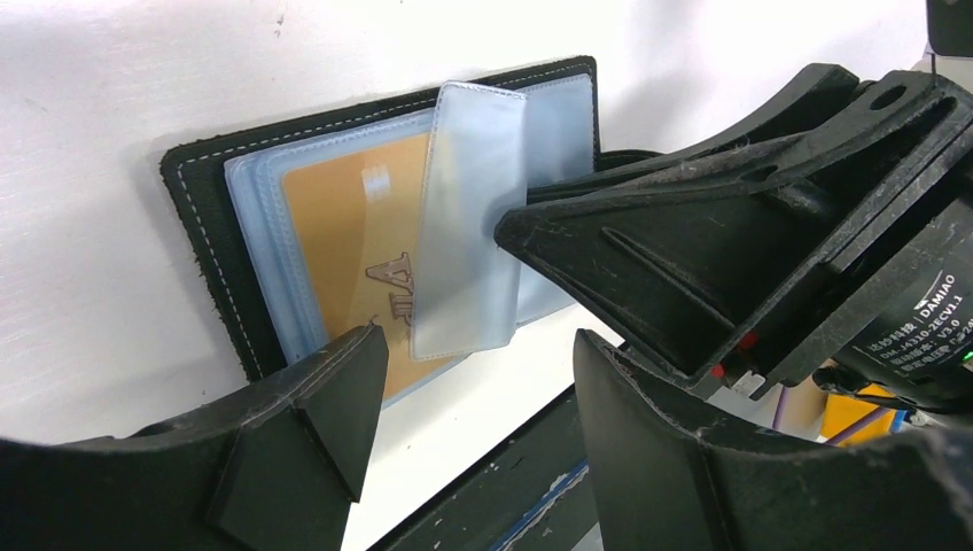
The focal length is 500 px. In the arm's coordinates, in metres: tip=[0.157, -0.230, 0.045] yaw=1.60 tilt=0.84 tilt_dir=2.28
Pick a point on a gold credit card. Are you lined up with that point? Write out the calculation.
Gold credit card: pixel (352, 194)
Going straight down, the gripper lands at: (422, 302)
Offset right in the image ~ -0.021 m
Offset up in the image ~ 0.041 m
Image right, in the arm's axes = (cos(yaw), sin(yaw)) = (cos(1.60), sin(1.60)) = (-0.029, 1.000)
Image up, in the arm's axes = (-sin(yaw), cos(yaw)) = (-1.000, -0.029)
Move = offset right * image right + offset up * image up = -0.021 * (-0.029, 1.000) + 0.041 * (-1.000, -0.029) = (-0.040, -0.022) m
Target = tip + move = (0.157, -0.230) + (-0.040, -0.022) = (0.117, -0.252) m
Length of the move = sqrt((-0.040)**2 + (-0.022)**2) = 0.046 m
Lined up (within 0.02 m)? 0.046 >= 0.02, so no
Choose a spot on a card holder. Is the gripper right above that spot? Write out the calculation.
Card holder: pixel (194, 177)
Going straight down, the gripper lands at: (422, 302)
Offset right in the image ~ -0.060 m
Offset up in the image ~ 0.051 m
Image right, in the arm's axes = (cos(yaw), sin(yaw)) = (cos(1.60), sin(1.60)) = (-0.029, 1.000)
Image up, in the arm's axes = (-sin(yaw), cos(yaw)) = (-1.000, -0.029)
Move = offset right * image right + offset up * image up = -0.060 * (-0.029, 1.000) + 0.051 * (-1.000, -0.029) = (-0.049, -0.061) m
Target = tip + move = (0.157, -0.230) + (-0.049, -0.061) = (0.108, -0.291) m
Length of the move = sqrt((-0.049)**2 + (-0.061)**2) = 0.078 m
Lined up (within 0.02 m)? 0.078 >= 0.02, so no
